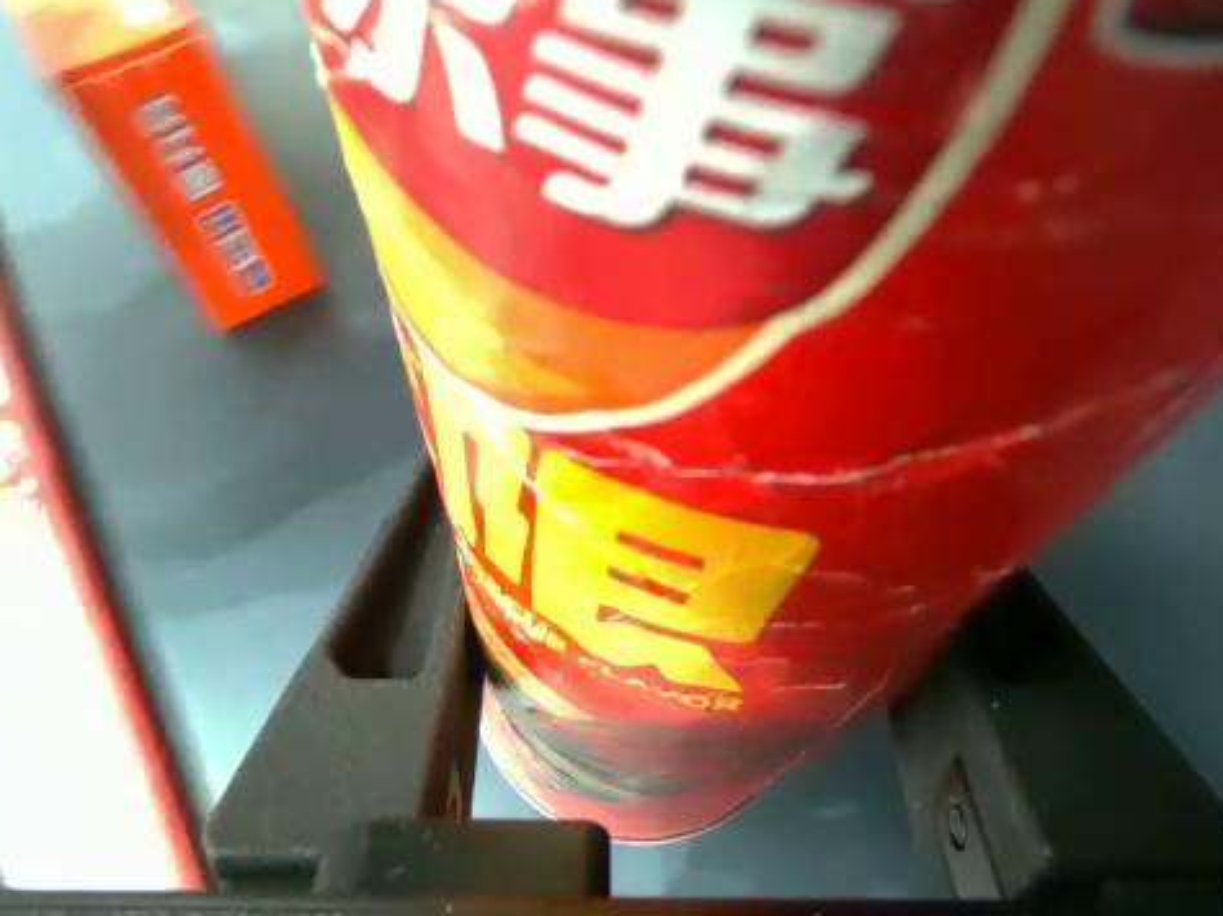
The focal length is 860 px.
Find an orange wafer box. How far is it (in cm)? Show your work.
Position in the image: (117, 39)
Edge pixels: (117, 166), (230, 89)
Size in pixels = sqrt((230 - 117)**2 + (166 - 89)**2) = 137 px
Physical size ~ 3.7 cm
Distance from the camera = focal length * physical size / size in pixels = 860 * 3.7 / 137 = 23.2 cm
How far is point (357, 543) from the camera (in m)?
0.24
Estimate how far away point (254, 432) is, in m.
0.27
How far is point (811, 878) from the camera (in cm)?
20.1
